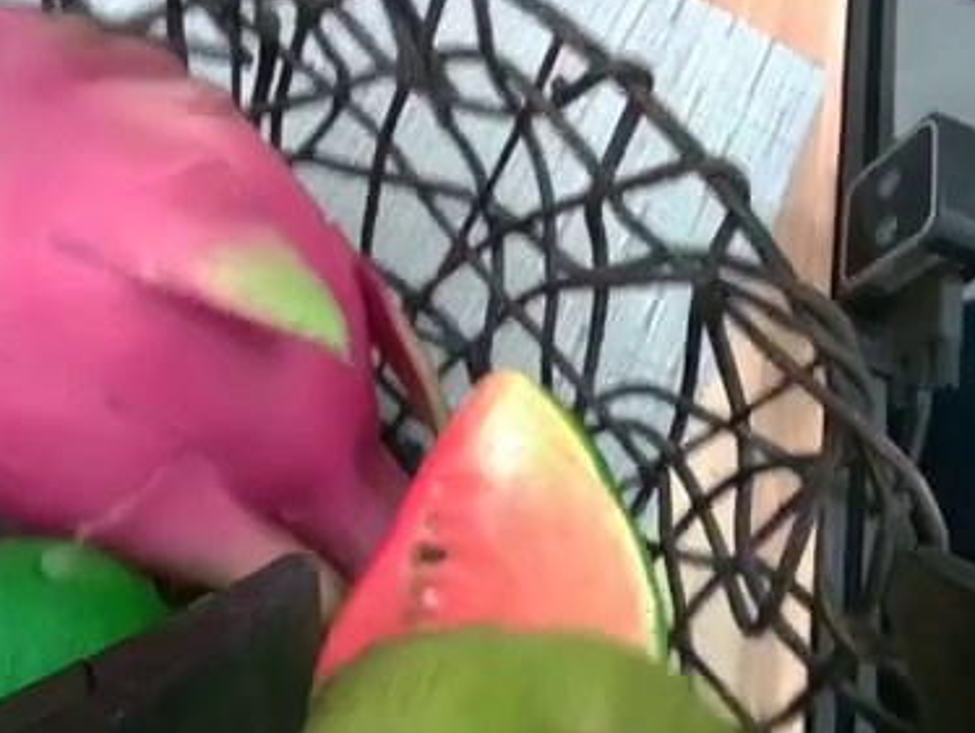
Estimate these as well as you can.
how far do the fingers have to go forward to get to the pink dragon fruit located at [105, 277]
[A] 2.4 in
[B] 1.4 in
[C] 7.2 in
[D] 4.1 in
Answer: B
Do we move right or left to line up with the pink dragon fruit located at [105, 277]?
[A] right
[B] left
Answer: B
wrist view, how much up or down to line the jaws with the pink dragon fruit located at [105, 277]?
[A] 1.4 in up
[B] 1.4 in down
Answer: A
